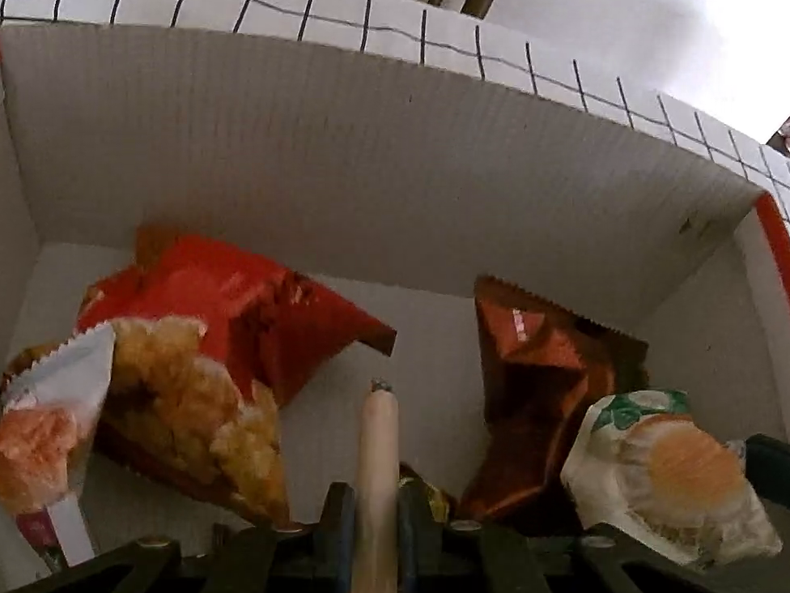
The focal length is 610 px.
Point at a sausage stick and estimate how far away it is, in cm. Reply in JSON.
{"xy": [374, 575], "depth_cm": 11.7}
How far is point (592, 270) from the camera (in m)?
0.227
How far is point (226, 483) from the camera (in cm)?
15.1
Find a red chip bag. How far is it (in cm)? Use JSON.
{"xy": [221, 334], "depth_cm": 14.7}
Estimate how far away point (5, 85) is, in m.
0.145
